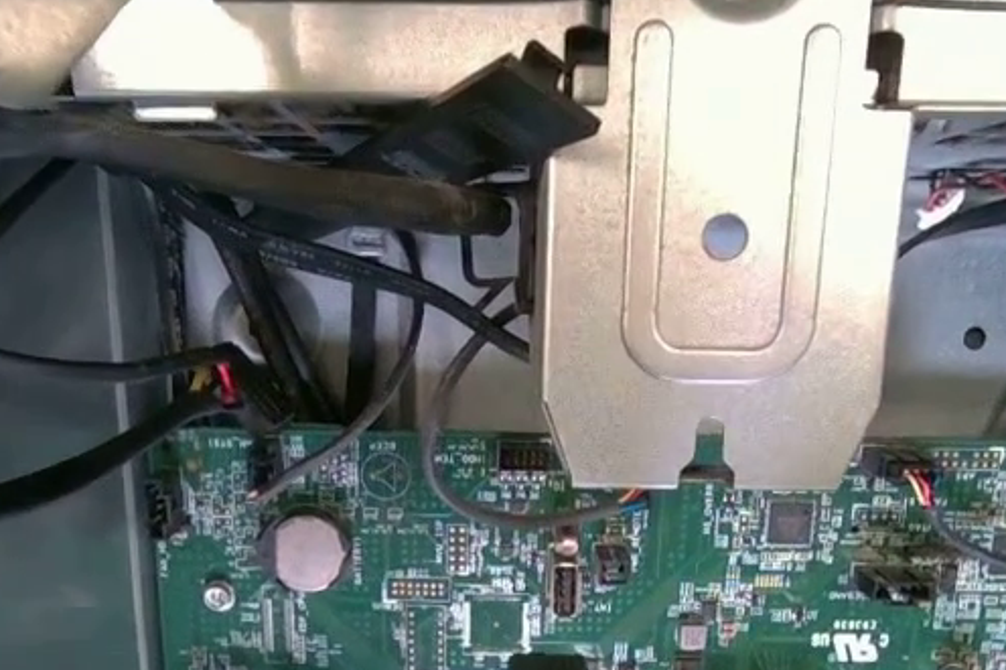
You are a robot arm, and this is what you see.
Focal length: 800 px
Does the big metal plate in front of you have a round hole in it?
Yes, it does.
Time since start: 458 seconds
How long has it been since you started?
458 seconds
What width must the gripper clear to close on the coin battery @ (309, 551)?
0.021 metres.
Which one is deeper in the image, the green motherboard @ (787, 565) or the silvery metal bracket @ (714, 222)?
The green motherboard.
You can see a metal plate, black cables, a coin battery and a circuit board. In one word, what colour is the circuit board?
Green
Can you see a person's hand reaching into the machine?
No, there is no hand in view.
